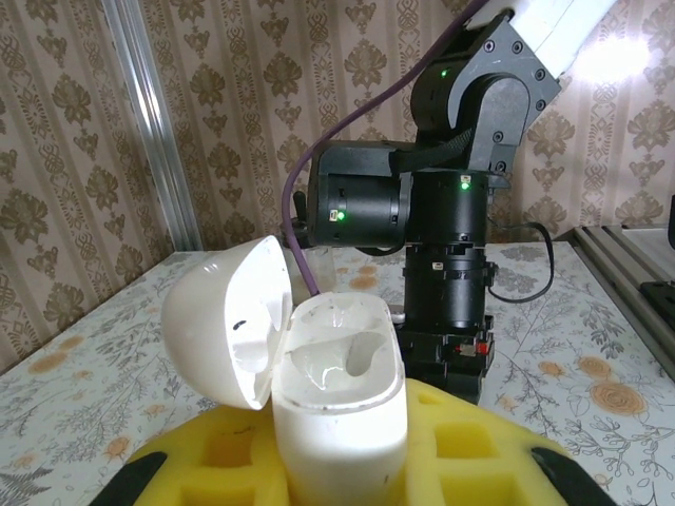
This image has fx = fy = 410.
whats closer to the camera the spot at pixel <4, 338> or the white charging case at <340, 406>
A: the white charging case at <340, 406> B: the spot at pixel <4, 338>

A

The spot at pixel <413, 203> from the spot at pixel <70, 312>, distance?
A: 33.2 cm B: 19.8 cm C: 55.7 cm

C

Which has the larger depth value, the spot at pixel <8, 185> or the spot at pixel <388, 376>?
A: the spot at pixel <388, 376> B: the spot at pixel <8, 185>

B

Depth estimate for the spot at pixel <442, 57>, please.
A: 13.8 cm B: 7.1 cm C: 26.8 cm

C

